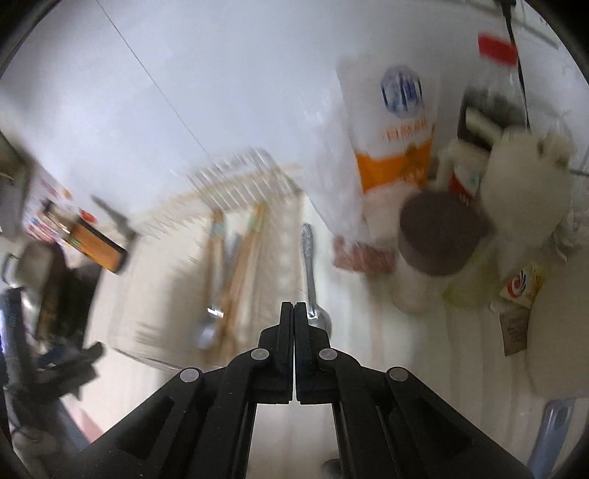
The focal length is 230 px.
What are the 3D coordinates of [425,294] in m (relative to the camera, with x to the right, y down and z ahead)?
(0.102, 0.033, 0.151)

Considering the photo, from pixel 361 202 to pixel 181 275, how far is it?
0.938 ft

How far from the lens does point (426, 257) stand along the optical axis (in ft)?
0.36

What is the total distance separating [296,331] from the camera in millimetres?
92

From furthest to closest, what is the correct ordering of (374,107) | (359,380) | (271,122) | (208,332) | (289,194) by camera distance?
(289,194) → (208,332) → (271,122) → (374,107) → (359,380)

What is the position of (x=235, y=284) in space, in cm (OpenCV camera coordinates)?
(-7.3, 4.3, 28.3)

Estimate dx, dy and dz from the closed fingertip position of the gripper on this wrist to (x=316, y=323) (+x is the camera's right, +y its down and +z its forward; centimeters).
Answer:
(2.3, 3.7, 9.3)

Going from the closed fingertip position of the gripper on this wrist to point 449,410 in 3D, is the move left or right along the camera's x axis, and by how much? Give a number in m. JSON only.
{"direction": "right", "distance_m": 0.046}

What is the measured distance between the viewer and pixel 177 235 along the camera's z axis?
38.2 centimetres

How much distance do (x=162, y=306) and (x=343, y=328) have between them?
27.4 cm

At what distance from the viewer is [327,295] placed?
0.24 metres

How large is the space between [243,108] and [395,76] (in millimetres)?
165

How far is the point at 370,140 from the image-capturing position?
6.48 inches

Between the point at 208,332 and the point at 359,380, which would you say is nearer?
the point at 359,380

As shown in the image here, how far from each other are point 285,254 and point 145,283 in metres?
0.28

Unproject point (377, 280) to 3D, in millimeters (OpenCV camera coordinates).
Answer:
(90, 31, 228)

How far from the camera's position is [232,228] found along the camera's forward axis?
1.099 feet

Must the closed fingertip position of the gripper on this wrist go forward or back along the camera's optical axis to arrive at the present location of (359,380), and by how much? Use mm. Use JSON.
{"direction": "back", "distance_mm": 67}

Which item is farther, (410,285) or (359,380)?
(410,285)

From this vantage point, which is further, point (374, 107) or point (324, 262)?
point (324, 262)

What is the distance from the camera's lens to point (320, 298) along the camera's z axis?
23.8 cm

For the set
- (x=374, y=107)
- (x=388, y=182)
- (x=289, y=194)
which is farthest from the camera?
(x=289, y=194)

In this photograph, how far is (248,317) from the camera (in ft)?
0.83

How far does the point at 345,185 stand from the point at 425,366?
0.601 ft

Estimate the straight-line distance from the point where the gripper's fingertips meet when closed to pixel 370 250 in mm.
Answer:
122

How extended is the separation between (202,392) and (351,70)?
203mm

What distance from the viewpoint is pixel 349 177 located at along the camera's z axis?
0.18m
